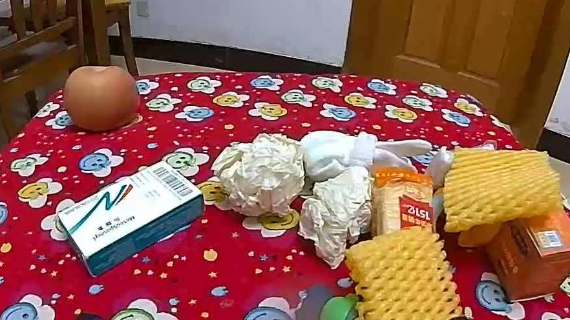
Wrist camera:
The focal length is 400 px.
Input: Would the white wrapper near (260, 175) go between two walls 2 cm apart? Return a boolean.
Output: False
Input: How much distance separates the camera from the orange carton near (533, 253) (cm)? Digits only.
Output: 19.5
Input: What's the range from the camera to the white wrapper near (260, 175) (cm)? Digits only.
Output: 24.3
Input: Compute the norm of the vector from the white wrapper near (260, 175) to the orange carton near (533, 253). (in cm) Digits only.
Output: 17.2
